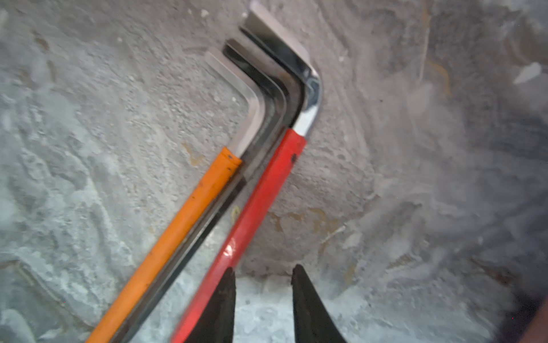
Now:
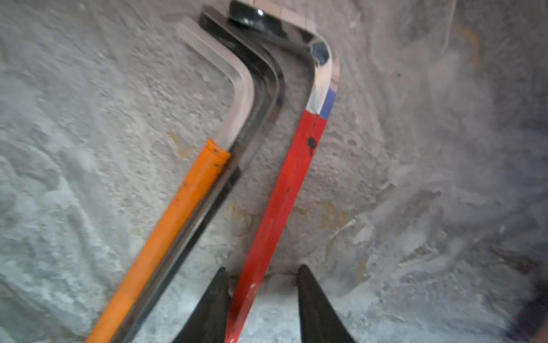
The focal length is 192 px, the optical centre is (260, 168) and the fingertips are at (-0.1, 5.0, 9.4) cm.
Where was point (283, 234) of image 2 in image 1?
[279, 237]
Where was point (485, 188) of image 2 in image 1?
[463, 202]
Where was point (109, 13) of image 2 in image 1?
[141, 45]
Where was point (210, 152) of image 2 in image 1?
[225, 157]
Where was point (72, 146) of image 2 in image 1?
[101, 152]
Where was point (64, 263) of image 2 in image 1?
[83, 255]
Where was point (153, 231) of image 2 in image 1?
[164, 229]
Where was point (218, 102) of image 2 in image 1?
[227, 119]
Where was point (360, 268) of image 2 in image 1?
[349, 272]
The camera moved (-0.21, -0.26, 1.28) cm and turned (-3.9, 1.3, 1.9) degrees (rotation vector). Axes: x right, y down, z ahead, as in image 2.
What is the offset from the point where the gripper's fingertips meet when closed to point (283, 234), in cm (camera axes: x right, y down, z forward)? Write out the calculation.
Match in image 1: (279, 237)
Lens distortion: small
With the camera's turn undone = (279, 237) rotated by (3.9, -1.3, -1.9) degrees = (276, 222)
Disparity in y = 222 - 234 = -12 px
Pixels from centre = 222 - 168 = 54 px
Depth = (focal length * move down - pixels from centre * move ahead) / disparity = (192 * (-0.26) - 54 * 1.28) / (-12) = (-49.92 - 69.12) / (-12) = -119.04 / (-12) = 9.9 cm
Right of the camera ~ 1.2 cm
Down from the camera ~ 3.2 cm
Offset = (right, down, depth) - fingertips = (1.2, 3.2, 9.9) - (-0.1, 5.0, 9.4) = (1.3, -1.8, 0.5) cm
Would closing now pinch that exact spot? maybe
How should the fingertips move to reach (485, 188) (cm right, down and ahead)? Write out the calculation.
Match in image 1: (463, 202)
Lens distortion: small
With the camera's turn undone = (463, 202) rotated by (3.9, -1.3, -1.9) degrees = (453, 182)
Disparity in x = 453 - 485 = -32 px
Pixels from centre = 453 - 260 = 193 px
Depth = (focal length * move right - pixels from centre * move ahead) / disparity = (192 * (-0.21) - 193 * 1.28) / (-32) = (-40.32 - 247.04) / (-32) = -287.36 / (-32) = 9.0 cm
Right of the camera = (x - centre x) * depth / focal length = (485 - 260) * 9.0 / 192 = 10.5 cm
Down from the camera = (y - centre y) * depth / focal length = (188 - 168) * 9.0 / 192 = 0.9 cm
Offset = (right, down, depth) - fingertips = (10.5, 0.9, 9.0) - (-0.1, 5.0, 9.4) = (10.6, -4.1, -0.4) cm
Would closing now pinch that exact spot? no
